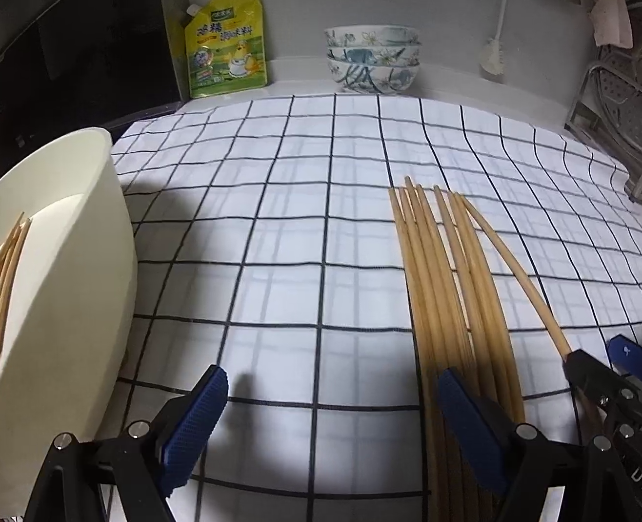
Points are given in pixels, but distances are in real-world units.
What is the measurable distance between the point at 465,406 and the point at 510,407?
0.173 feet

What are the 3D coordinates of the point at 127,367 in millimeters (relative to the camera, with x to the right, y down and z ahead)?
(-104, 54, 127)

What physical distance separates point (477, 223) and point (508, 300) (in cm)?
6.5

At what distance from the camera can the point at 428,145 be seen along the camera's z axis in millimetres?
262

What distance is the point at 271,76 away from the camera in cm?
40.9

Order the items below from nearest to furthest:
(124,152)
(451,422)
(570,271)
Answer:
(451,422), (570,271), (124,152)

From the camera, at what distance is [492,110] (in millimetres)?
373

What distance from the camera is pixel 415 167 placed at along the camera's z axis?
234mm

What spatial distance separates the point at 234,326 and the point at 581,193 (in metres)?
0.36

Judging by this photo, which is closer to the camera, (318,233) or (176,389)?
(176,389)

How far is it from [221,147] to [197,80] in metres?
0.24

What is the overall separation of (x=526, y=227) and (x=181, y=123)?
369mm

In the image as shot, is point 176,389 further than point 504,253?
No

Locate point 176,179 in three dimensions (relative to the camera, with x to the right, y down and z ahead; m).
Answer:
(-0.125, -0.073, 0.233)

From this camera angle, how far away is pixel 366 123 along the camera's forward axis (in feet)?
0.92

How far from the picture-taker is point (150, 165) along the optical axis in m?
0.26

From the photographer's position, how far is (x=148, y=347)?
136 millimetres

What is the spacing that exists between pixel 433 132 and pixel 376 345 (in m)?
0.24

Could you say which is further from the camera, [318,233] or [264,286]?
[318,233]

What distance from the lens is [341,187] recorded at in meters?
0.21

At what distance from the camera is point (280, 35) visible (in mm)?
364

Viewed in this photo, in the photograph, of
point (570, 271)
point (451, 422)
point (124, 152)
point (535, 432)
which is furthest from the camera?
point (124, 152)

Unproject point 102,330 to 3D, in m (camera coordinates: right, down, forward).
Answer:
(-0.095, 0.027, 0.101)
